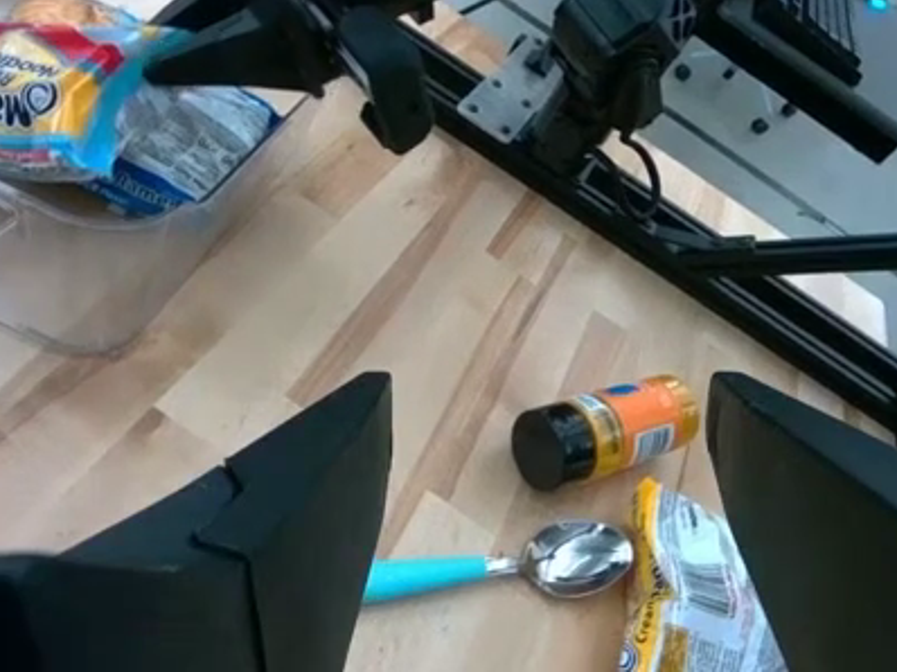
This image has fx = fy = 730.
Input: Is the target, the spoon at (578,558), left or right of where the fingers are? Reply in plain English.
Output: Compared with the jaws, the spoon at (578,558) is off to the right.
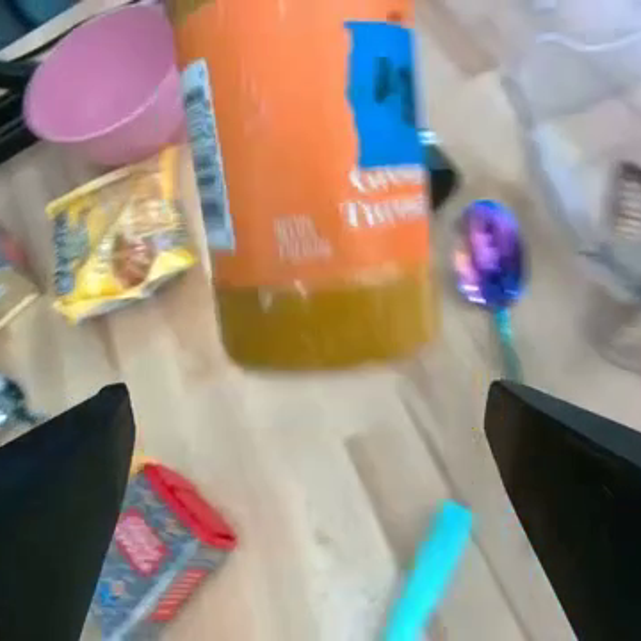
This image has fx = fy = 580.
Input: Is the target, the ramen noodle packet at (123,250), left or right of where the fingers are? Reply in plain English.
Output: Compared with the jaws, the ramen noodle packet at (123,250) is off to the left.
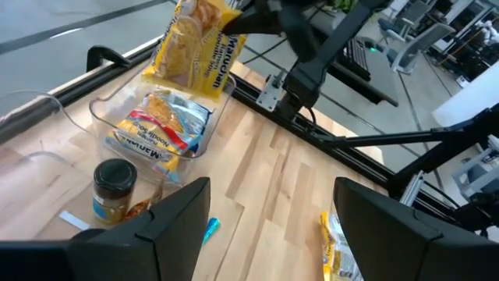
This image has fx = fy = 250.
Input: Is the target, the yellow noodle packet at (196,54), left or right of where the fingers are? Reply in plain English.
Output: Compared with the jaws, the yellow noodle packet at (196,54) is off to the left.
